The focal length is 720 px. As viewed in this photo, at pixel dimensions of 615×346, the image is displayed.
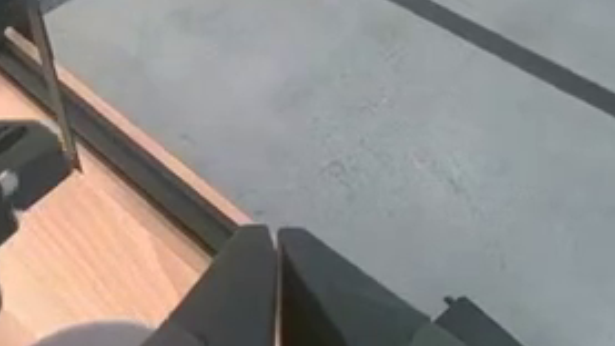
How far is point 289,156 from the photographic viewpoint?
5.290ft

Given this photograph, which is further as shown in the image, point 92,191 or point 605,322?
point 605,322

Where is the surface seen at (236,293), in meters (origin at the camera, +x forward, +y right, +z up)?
(0.082, -0.008, -0.014)

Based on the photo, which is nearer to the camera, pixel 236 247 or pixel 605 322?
pixel 236 247

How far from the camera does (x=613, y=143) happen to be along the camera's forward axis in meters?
1.727

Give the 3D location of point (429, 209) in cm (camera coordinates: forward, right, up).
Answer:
(155.9, 24.7, -7.5)

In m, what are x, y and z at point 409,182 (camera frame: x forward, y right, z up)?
(1.597, 0.212, -0.020)

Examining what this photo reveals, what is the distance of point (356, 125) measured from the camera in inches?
66.50

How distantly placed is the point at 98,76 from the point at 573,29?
4.022 ft

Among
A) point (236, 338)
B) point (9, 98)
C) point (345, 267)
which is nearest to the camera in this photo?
point (236, 338)

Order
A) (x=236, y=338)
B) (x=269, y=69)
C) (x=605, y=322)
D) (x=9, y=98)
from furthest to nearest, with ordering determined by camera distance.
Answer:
(x=269, y=69)
(x=605, y=322)
(x=9, y=98)
(x=236, y=338)

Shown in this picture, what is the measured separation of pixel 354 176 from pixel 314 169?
0.285 ft

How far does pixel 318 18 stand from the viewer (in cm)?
192.7

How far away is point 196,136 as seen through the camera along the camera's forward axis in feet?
5.339

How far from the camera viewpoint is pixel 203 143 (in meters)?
1.619

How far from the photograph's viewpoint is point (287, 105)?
5.621 ft

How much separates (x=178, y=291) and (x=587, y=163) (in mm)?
1460

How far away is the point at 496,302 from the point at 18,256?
1176mm

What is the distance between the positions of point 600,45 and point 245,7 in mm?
909

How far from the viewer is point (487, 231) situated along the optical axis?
60.47 inches

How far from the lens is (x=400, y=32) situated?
191.6 centimetres

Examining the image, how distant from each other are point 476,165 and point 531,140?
0.511 feet

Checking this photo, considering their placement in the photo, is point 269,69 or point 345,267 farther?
point 269,69
